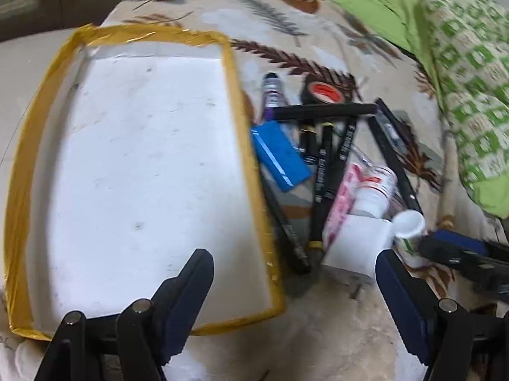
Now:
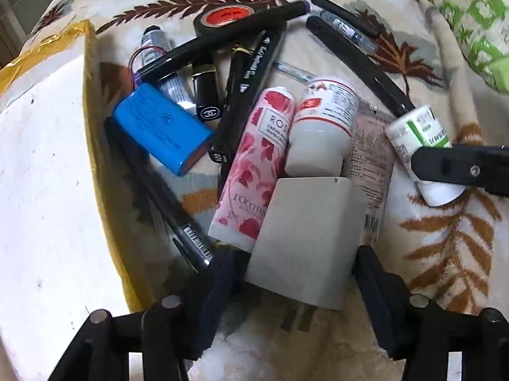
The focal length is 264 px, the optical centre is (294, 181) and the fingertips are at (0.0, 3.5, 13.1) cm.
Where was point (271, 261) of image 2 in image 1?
[343, 258]
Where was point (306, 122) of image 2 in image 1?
[371, 189]
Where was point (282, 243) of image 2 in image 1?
[352, 248]
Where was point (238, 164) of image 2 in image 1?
[338, 201]
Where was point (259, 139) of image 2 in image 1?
[349, 191]
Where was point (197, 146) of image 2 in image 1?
[302, 179]
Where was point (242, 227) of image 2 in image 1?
[329, 237]
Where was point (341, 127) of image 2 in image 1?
[387, 199]
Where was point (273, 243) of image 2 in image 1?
[347, 249]
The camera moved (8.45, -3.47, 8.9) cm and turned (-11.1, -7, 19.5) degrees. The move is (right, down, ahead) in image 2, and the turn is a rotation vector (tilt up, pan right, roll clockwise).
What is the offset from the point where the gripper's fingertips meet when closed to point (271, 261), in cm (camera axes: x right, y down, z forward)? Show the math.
Match in image 1: (343, 258)
Lens distortion: small
Without the rotation = (343, 258) rotated by (11.1, 7, -19.5) degrees = (389, 181)
Shift in x = 389 - 271 = 118 px
Pixels from centre = 389 - 294 = 95 px
Depth = (focal length * move right - pixels from centre * move ahead) / shift = (264 * 8.45 - 95 * 8.9) / 118 = (2230.8 - 845.5) / 118 = 1385.3 / 118 = 11.7 cm
Right of the camera ~ -1.1 cm
Down from the camera ~ 3.7 cm
Offset = (right, down, depth) - fingertips = (-1.1, 3.7, 11.7) - (0.0, 3.5, 13.1) = (-1.1, 0.2, -1.4) cm
Between the fingers? yes
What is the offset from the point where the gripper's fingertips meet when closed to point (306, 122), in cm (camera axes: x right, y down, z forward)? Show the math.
Match in image 1: (371, 189)
Lens distortion: small
Without the rotation = (371, 189) rotated by (11.1, 7, -19.5) degrees = (398, 104)
Shift in x = 398 - 306 = 92 px
Pixels from centre = 398 - 294 = 104 px
Depth = (focal length * move right - pixels from centre * move ahead) / shift = (264 * 8.45 - 104 * 8.9) / 92 = (2230.8 - 925.6) / 92 = 1305.2 / 92 = 14.2 cm
Right of the camera = (x - centre x) * depth / focal length = (306 - 294) * 14.2 / 264 = 0.6 cm
Down from the camera = (y - centre y) * depth / focal length = (122 - 181) * 14.2 / 264 = -3.2 cm
Offset = (right, down, depth) - fingertips = (0.6, -3.2, 14.2) - (0.0, 3.5, 13.1) = (0.6, -6.7, 1.1) cm
Between the fingers? no
